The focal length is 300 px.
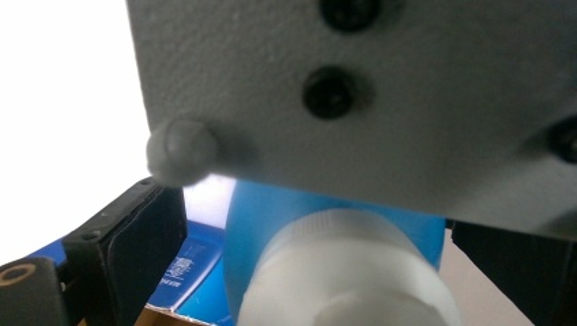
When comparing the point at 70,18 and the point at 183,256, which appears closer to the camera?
the point at 183,256

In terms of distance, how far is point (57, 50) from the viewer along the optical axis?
358 millimetres

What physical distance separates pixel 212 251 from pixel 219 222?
6.7 cm

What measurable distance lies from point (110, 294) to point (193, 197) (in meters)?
0.339

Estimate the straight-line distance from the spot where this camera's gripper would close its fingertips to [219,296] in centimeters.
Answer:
20.6

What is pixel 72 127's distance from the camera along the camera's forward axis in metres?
0.377

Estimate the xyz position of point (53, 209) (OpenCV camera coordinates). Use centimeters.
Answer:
(-32.6, 6.5, 40.6)

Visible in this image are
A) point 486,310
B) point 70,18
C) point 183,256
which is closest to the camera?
point 183,256

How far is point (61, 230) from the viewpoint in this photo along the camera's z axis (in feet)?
1.354

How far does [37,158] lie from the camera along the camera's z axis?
15.44 inches

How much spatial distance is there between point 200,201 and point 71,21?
266 millimetres

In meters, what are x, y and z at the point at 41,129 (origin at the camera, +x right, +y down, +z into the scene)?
(-0.323, -0.044, 0.383)

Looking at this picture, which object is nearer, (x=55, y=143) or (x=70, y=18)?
(x=70, y=18)

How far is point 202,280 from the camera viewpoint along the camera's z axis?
0.282 meters

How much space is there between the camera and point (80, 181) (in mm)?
393

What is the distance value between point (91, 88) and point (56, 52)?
2.32 inches

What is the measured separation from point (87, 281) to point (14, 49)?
45.6 cm

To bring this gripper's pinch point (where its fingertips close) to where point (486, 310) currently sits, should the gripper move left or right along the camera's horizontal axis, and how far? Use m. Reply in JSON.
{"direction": "right", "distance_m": 0.278}

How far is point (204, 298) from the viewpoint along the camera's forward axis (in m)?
0.261

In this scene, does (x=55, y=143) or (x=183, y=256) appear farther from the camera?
(x=55, y=143)

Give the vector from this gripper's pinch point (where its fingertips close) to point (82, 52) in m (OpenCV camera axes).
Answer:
(-0.261, -0.143, 0.243)

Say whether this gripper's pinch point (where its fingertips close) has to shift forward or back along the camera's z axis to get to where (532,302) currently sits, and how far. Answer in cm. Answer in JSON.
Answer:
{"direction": "back", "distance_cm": 4.5}

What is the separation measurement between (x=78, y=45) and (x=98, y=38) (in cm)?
2.8

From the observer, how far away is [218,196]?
1.273 feet

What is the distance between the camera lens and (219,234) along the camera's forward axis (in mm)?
375

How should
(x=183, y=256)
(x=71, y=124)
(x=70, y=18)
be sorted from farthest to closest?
(x=71, y=124) → (x=70, y=18) → (x=183, y=256)

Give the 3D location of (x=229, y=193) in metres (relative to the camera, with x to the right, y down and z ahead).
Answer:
(-0.078, 0.039, 0.386)
